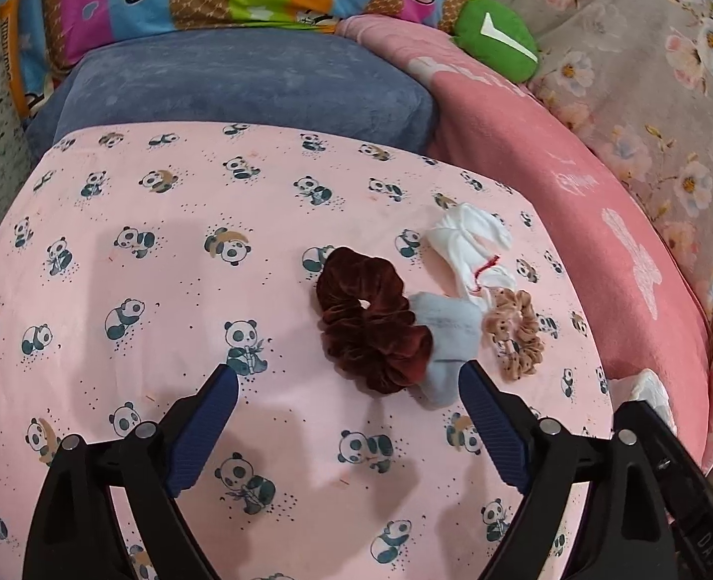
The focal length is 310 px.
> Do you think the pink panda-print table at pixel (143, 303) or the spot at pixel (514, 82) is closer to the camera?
the pink panda-print table at pixel (143, 303)
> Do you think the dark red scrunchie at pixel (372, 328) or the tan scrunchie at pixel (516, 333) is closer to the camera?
the dark red scrunchie
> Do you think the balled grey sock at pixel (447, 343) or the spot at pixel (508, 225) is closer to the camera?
the balled grey sock at pixel (447, 343)
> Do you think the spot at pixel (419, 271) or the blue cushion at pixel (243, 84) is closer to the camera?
the spot at pixel (419, 271)
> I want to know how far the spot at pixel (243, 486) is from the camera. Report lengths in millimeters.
134 mm
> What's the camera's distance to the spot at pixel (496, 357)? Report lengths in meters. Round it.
0.23 m
